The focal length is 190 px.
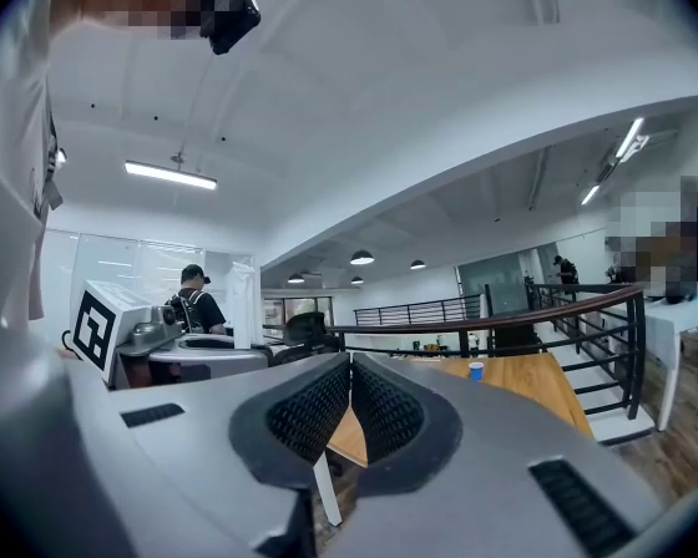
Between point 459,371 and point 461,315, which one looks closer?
point 459,371

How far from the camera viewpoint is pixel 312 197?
2.656 metres

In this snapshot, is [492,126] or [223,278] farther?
[223,278]

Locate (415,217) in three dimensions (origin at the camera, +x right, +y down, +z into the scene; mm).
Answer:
(2099, -1935, 5530)

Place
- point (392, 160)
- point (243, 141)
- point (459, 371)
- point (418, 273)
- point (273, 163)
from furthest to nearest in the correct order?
point (418, 273)
point (273, 163)
point (243, 141)
point (392, 160)
point (459, 371)

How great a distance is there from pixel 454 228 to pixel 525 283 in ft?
10.727

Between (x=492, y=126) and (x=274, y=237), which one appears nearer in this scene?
(x=492, y=126)

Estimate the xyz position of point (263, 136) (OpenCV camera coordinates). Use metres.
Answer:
(-1.356, -2.193, 2.340)

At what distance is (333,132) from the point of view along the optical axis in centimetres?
240.7

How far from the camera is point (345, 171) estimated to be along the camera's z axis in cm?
218.2

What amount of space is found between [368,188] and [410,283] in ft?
20.892

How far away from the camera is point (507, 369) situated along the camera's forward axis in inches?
31.63

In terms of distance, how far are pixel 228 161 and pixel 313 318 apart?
10.841 ft

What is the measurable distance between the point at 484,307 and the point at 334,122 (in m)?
6.322

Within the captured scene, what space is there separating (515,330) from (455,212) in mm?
4248

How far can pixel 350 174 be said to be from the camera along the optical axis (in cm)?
210.8

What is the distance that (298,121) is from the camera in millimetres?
2188

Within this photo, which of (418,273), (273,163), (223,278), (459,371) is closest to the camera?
(459,371)

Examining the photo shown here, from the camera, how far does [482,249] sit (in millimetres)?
5740

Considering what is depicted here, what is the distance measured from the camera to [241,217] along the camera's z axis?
11.646 feet

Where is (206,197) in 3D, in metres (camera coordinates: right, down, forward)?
(-2.994, -1.646, 3.198)

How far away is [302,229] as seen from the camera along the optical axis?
108.75 inches

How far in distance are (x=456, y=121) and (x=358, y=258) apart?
322.4 cm
